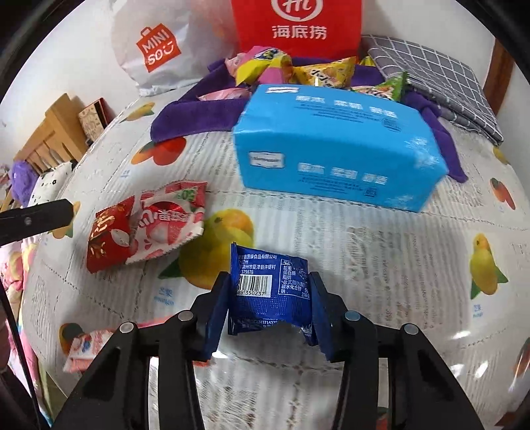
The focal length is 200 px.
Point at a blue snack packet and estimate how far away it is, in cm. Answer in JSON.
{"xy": [269, 291], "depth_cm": 9.5}
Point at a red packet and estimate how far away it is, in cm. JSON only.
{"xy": [109, 242], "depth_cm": 12.4}
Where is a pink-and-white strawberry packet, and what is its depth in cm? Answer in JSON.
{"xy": [170, 217], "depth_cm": 13.9}
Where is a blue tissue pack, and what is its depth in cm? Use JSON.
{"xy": [304, 139], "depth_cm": 11.6}
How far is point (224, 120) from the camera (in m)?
0.201
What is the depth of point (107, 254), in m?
0.124
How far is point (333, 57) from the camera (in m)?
0.263
